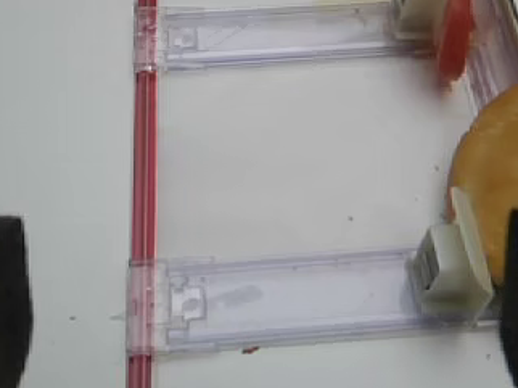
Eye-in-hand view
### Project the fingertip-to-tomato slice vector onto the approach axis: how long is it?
Close to 23.1 centimeters.

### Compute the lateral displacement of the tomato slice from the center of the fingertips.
8.8 centimeters to the right or so.

